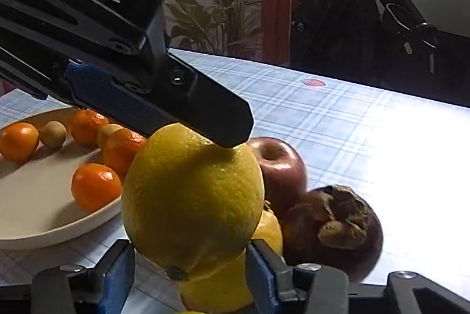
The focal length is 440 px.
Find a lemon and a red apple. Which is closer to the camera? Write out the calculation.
Lemon: pixel (191, 196), depth ~ 13.3 cm
Red apple: pixel (282, 164), depth ~ 26.1 cm
Comparison: 13.3 < 26.1
Closer: lemon
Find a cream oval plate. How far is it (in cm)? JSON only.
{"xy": [1, 204], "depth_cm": 34.1}
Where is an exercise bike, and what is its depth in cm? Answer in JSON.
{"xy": [356, 25], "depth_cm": 110.2}
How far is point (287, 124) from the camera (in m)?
0.41
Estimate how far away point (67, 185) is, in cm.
35.3
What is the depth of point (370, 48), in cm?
109.8
